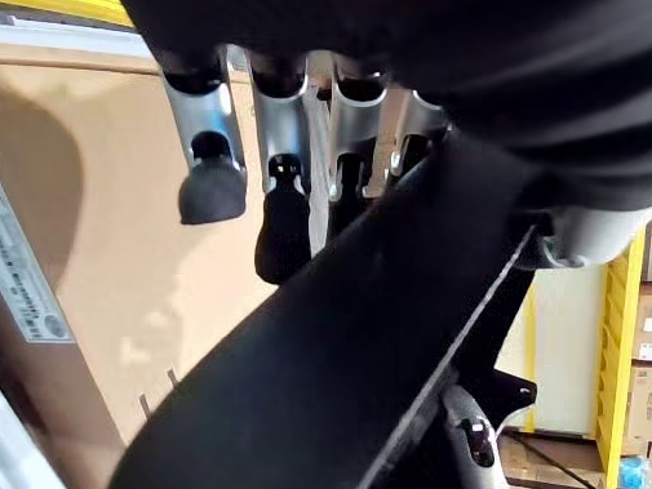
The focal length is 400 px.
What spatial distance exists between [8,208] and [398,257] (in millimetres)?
233

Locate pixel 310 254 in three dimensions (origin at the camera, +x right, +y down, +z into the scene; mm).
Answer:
(-5, 3, 127)

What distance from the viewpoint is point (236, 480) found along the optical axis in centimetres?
5.7

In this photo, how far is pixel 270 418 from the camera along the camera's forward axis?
6.1 centimetres

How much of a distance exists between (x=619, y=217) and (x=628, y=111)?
34mm

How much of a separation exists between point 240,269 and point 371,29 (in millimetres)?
360

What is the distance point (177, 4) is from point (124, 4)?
13mm

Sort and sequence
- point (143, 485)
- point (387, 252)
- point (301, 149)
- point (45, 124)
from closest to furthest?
point (143, 485), point (387, 252), point (301, 149), point (45, 124)

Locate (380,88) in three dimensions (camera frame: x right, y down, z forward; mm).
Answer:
(15, -44, 120)

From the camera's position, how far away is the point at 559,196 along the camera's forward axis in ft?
0.279

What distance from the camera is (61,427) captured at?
0.286m

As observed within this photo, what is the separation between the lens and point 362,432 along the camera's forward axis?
0.060 m

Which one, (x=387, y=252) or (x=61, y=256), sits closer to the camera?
(x=387, y=252)

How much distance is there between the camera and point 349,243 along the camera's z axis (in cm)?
8.6

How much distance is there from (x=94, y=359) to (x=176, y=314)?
0.244 ft

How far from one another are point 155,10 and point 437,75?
0.163ft

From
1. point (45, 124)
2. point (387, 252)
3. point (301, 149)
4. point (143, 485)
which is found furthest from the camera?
point (45, 124)

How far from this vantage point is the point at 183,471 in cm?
5.8

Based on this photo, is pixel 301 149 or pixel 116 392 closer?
pixel 301 149

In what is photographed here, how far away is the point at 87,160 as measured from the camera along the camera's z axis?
255mm

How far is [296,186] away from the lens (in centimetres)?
13.4

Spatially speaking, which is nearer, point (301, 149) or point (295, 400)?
point (295, 400)

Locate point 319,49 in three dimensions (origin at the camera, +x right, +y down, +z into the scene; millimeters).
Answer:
(-1, -34, 75)
